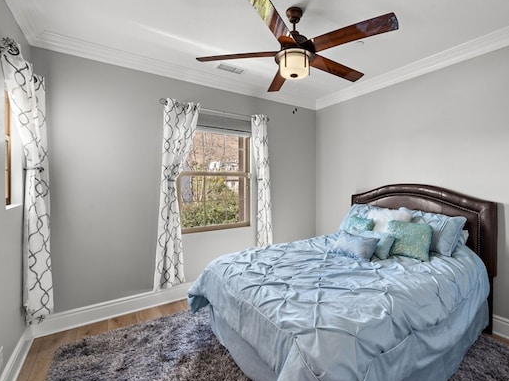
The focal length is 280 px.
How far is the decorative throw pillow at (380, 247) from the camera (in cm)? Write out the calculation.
Edges: (350, 231), (392, 245)
True span ~ 38.8 cm
Span in pixels = sqrt((392 - 350)**2 + (245 - 231)**2) = 44 px
Depth = focal length * true span / span in pixels = 280 * 38.8 / 44 = 246.9 cm
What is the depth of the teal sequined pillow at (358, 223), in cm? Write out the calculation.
Edges: (347, 223), (374, 224)
True span ~ 27.6 cm
Span in pixels = sqrt((374 - 347)**2 + (224 - 223)**2) = 27 px
Depth = focal length * true span / span in pixels = 280 * 27.6 / 27 = 286.2 cm
